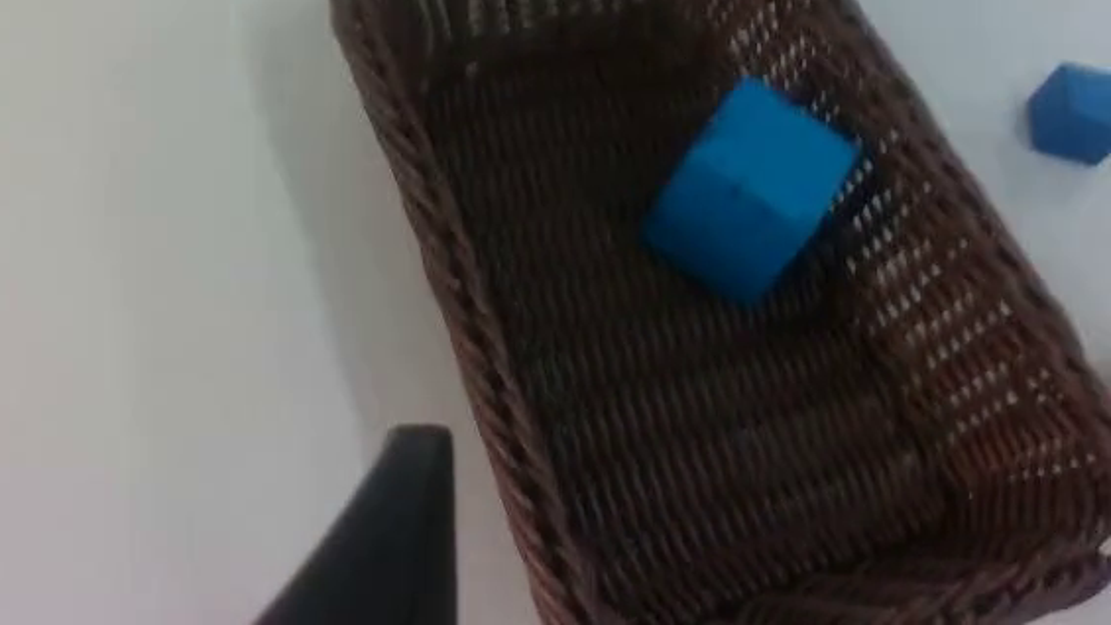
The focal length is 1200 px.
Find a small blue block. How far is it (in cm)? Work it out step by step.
Pixel: (1072, 111)
Endpoints: (1066, 63), (1066, 160)
Span in pixels = 160 − 63 = 97 px
Actual span ≈ 4.2 cm
Depth = focal length × actual span / span in pixels = 1200 × 4.2 / 97 = 52.0 cm
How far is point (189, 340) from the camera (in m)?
0.41
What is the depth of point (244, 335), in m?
0.41
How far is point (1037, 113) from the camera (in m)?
0.54
